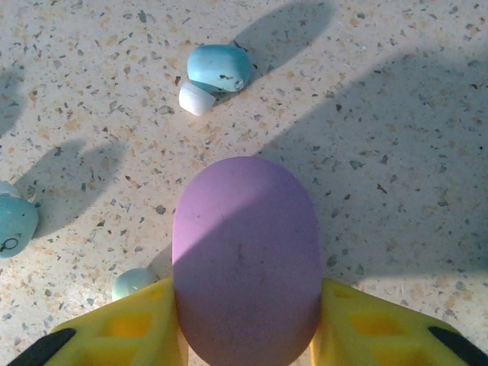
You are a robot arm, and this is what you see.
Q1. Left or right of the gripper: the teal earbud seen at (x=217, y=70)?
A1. From what I can see, left.

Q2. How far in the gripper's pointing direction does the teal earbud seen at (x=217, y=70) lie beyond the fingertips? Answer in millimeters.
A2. It's 35 mm.

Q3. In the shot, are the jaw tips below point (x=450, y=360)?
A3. No.

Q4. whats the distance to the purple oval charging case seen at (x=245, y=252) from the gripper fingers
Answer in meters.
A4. Approximately 0.02 m.

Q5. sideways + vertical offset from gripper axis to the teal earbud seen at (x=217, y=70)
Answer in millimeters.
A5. Move 10 mm left and 63 mm up.

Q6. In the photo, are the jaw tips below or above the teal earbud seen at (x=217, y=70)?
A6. In the photo, the jaw tips are below the teal earbud seen at (x=217, y=70).

